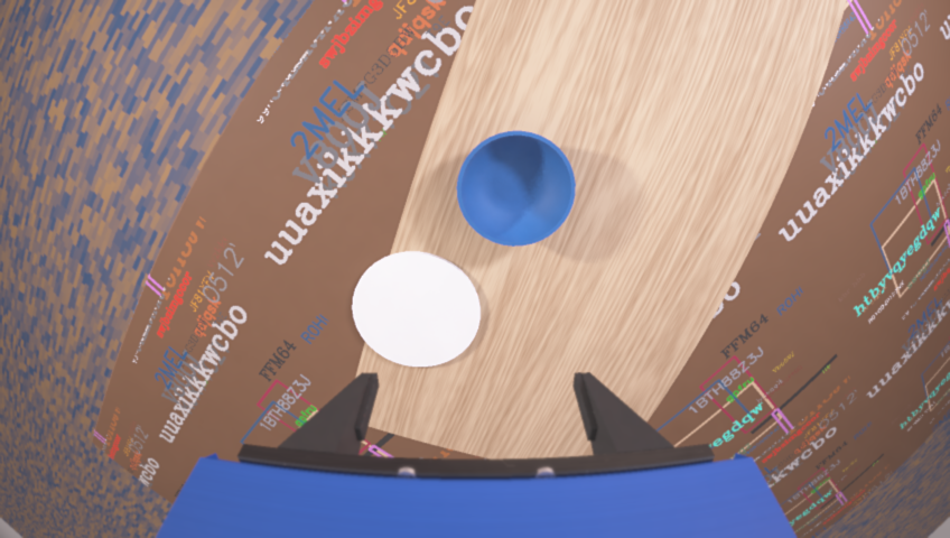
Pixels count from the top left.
Relative to the hand, does the coaster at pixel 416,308 fall on the left or right?
left
Would lining up on the bowl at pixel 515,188 mean heading right?
yes
Estimate how far pixel 465,382 sits to the left or right of the gripper tips. Roughly is fine.
left 1 centimeter
How do I reposition the tool tip sideways and up or down so it's aimed at pixel 552,44? Roughly is fine.
right 5 centimeters, then up 12 centimeters
Should the end effector go left or right so it's aligned with pixel 520,284?
right
Is the bowl beyond where the jaws end up after a 10 centimeters advance along their pointing direction?
yes
wrist cam says up or down from the gripper's centerline for the bowl?
up
Is the coaster still farther away than 30 centimeters along the line the tool tip is pointing?
no
